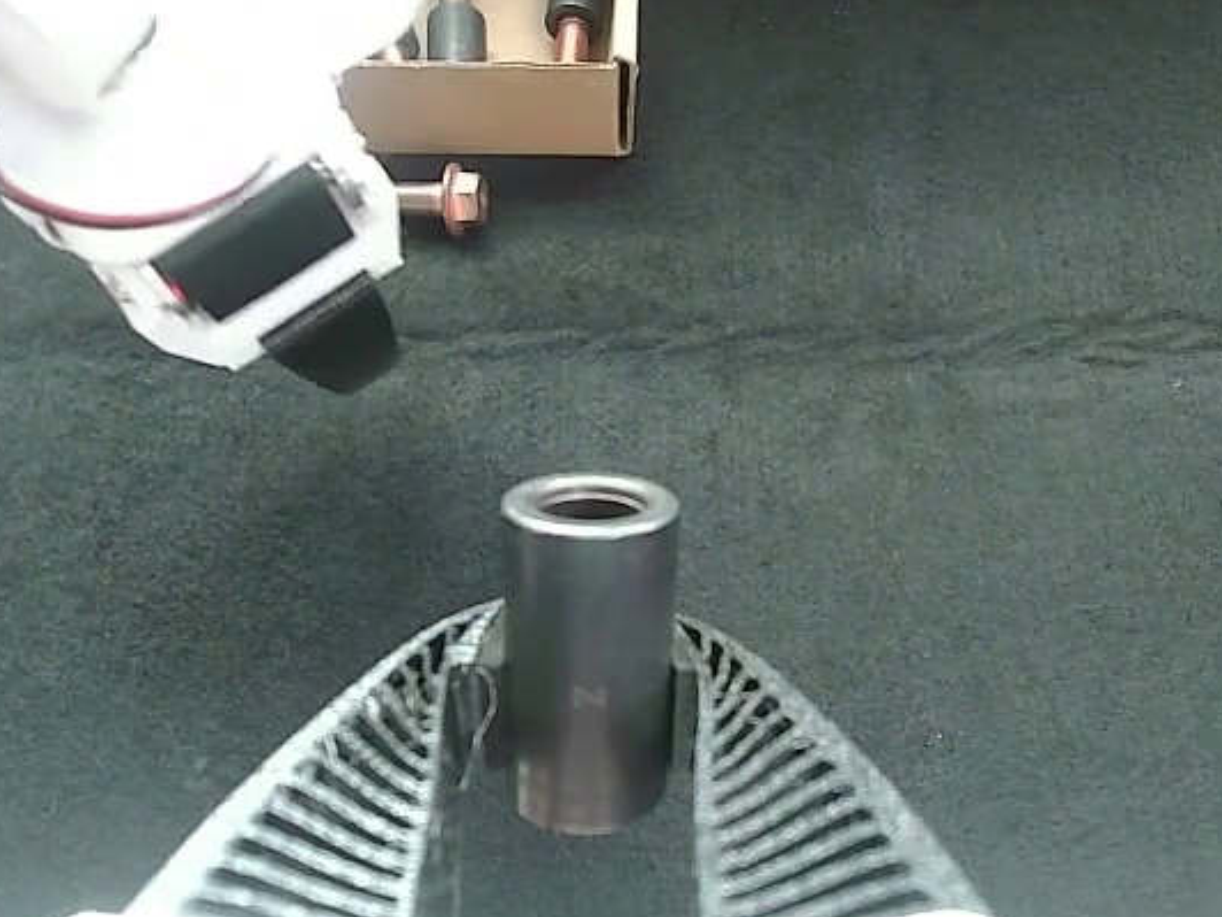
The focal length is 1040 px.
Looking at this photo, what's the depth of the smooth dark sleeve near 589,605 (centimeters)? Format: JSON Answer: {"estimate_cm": 11.4}
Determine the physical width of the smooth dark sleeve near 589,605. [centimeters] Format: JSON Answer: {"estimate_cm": 1.9}
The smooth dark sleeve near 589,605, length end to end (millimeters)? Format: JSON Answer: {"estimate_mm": 42}
